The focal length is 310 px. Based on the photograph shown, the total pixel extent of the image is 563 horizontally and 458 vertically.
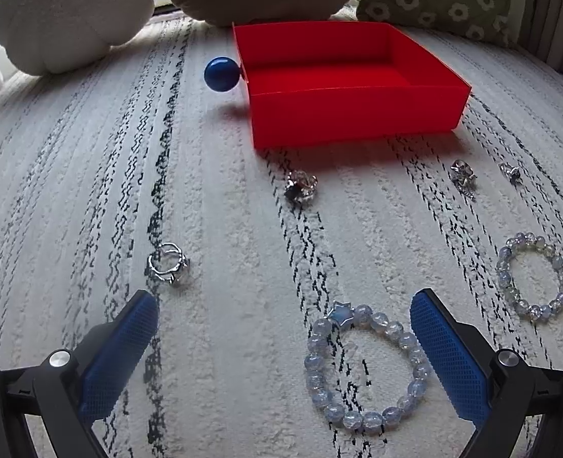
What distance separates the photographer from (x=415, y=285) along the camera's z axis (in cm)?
17.6

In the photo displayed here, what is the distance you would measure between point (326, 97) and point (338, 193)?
0.233 ft

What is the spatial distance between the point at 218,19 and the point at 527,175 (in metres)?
0.496

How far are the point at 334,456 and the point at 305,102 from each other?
0.727ft

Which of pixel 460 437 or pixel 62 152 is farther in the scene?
pixel 62 152

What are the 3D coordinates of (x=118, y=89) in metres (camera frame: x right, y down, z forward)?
(-0.211, -0.175, 0.332)

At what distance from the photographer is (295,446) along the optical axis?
12.5 centimetres

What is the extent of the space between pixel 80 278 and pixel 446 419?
0.237 metres

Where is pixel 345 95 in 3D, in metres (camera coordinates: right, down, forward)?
(0.048, -0.098, 0.212)

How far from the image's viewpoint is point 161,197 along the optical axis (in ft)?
0.720

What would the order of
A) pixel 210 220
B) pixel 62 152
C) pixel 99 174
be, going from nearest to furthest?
1. pixel 210 220
2. pixel 99 174
3. pixel 62 152

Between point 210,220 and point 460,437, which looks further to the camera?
point 210,220

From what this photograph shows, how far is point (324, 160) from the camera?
24.0 centimetres

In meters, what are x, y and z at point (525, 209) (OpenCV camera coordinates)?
(0.209, -0.012, 0.207)

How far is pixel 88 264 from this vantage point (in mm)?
185

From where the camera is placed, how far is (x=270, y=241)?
7.74 inches

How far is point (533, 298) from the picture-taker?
0.528ft

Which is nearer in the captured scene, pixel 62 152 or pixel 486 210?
pixel 486 210

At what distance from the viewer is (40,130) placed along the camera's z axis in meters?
0.292

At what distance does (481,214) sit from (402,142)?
9.5 cm

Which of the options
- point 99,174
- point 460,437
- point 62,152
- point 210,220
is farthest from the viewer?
point 62,152

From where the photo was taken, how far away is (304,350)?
0.510 ft

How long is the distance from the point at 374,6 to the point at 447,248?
0.500 meters
